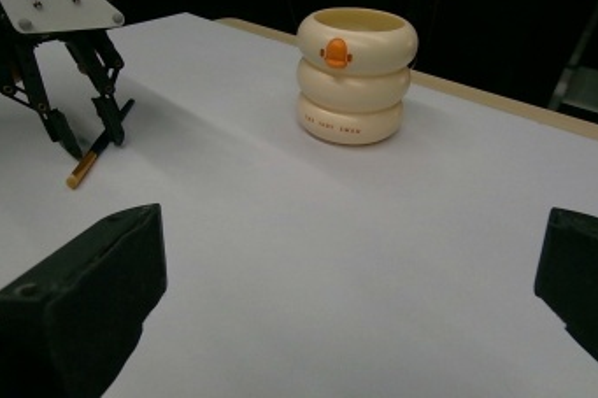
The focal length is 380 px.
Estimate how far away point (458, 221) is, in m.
0.270
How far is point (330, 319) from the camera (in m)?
0.206
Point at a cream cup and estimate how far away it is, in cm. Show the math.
Pixel: (356, 41)
Edges: (297, 41), (416, 41)
Span in pixels = 416 - 297 = 119 px
Actual span ≈ 9.7 cm
Depth = focal length · actual span / span in pixels = 380 · 9.7 / 119 = 31.0 cm
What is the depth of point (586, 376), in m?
0.184
